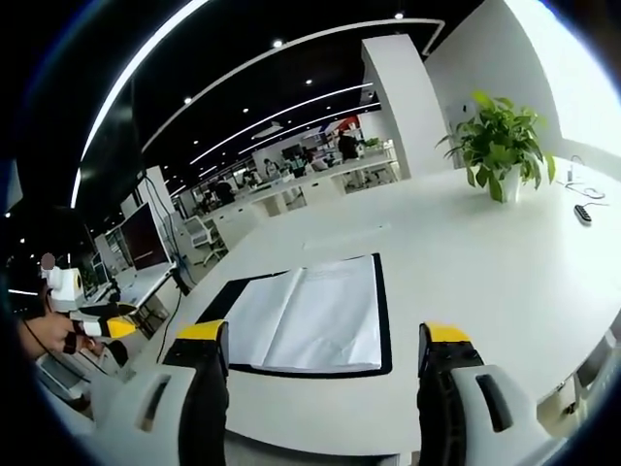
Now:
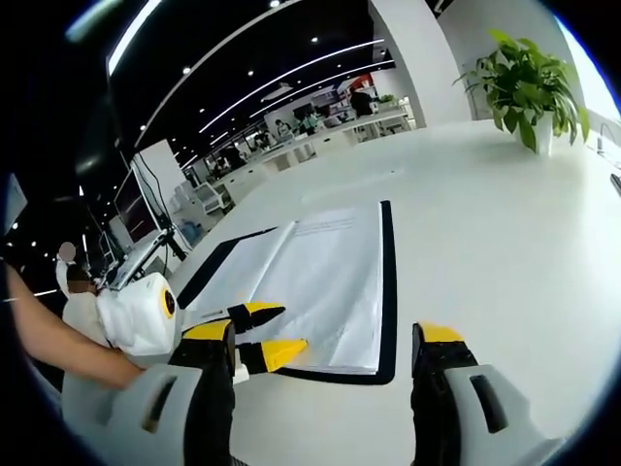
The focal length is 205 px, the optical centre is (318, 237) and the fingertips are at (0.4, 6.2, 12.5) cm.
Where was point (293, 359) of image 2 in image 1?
[317, 364]
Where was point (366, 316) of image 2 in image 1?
[369, 333]
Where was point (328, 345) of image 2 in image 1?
[344, 353]
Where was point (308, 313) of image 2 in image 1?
[324, 336]
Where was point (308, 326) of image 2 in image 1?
[325, 344]
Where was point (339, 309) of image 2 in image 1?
[348, 331]
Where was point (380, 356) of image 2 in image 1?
[381, 357]
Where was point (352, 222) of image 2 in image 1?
[352, 272]
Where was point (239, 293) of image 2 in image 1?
[264, 325]
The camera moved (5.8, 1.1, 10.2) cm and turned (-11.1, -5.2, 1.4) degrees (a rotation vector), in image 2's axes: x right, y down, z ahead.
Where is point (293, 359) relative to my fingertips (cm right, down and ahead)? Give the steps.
In image 1: (317, 364)
Lens distortion: too large to triangulate
Depth ≈ 17.5 cm
Right of the camera ≈ -2.5 cm
Down from the camera ≈ 12.0 cm
Offset = (right, down, depth) - fingertips = (-2.5, 12.0, 17.5) - (0.4, 6.2, 12.5) = (-2.9, 5.8, 5.0) cm
Between the fingers? no
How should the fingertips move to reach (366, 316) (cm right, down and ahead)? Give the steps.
In image 1: (369, 333)
Lens distortion: too large to triangulate
Depth ≈ 18.4 cm
Right of the camera ≈ 4.6 cm
Down from the camera ≈ 7.6 cm
Offset = (right, down, depth) - fingertips = (4.6, 7.6, 18.4) - (0.4, 6.2, 12.5) = (4.2, 1.4, 5.9) cm
Between the fingers? no
